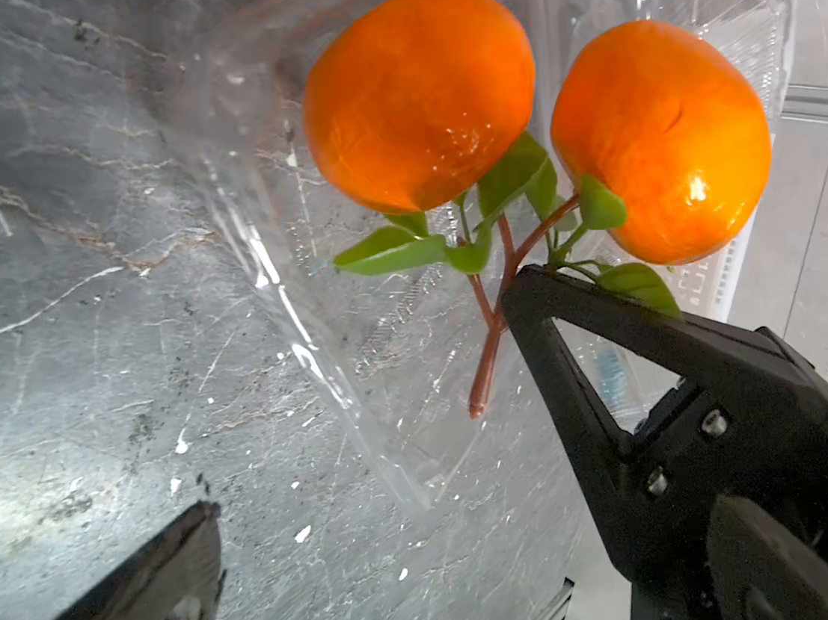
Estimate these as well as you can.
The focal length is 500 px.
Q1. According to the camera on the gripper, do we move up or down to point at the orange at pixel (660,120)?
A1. up

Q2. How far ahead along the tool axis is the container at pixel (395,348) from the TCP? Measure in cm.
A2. 13.6 centimetres

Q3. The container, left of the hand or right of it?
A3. left

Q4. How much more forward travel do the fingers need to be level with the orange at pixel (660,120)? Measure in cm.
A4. 6.3 centimetres

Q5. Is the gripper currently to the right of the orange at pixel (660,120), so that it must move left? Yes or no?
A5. no

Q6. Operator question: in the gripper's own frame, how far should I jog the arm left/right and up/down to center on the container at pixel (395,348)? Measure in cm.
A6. 3.7 centimetres to the left; 6.1 centimetres down

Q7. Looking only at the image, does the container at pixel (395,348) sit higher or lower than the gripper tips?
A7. higher

